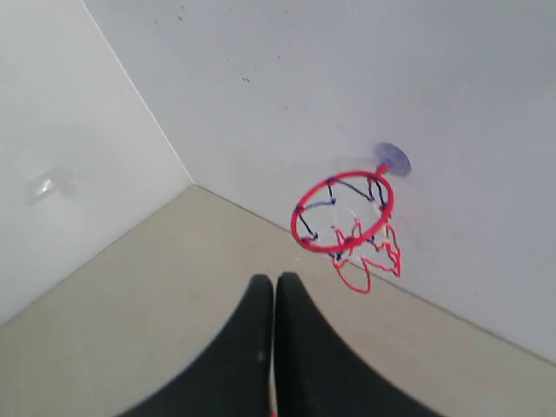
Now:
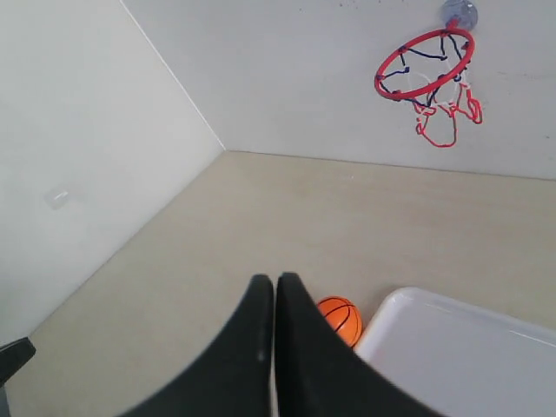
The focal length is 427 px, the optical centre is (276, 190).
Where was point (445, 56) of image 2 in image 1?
[372, 197]
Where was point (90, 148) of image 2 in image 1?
[44, 175]
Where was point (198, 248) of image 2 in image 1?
[133, 303]
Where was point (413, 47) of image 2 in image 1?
[343, 179]
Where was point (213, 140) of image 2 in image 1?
[182, 172]
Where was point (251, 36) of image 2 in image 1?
[209, 101]
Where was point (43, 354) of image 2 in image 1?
out of view
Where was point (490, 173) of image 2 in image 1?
[423, 302]
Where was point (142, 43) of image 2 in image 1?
[114, 70]
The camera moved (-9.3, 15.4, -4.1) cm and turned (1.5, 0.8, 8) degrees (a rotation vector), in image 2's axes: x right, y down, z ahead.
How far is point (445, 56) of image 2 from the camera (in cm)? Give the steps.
Same point in image 1: (372, 197)
Lens distortion: small
Corrected for the turn = (372, 197) rotated by (-1.5, -0.8, -8) degrees = (367, 195)
Parallax in y = 195 - 56 = 139 px
Pixels from centre = 195 - 190 = 5 px
Depth = (focal length * move down - pixels from centre * move ahead) / parallax = (427 * 15.4 - 5 * (-4.1)) / 139 = (6575.8 - (-20.5)) / 139 = 6596.3 / 139 = 47.5 cm
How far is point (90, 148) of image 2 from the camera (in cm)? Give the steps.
Same point in image 1: (44, 175)
Lens distortion: small
Corrected for the turn = (44, 175) rotated by (-1.5, -0.8, -8) degrees = (37, 219)
Parallax in y = 219 - 148 = 71 px
Pixels from centre = 219 - 190 = 29 px
Depth = (focal length * move down - pixels from centre * move ahead) / parallax = (427 * 15.4 - 29 * (-4.1)) / 71 = (6575.8 - (-118.9)) / 71 = 6694.7 / 71 = 94.3 cm
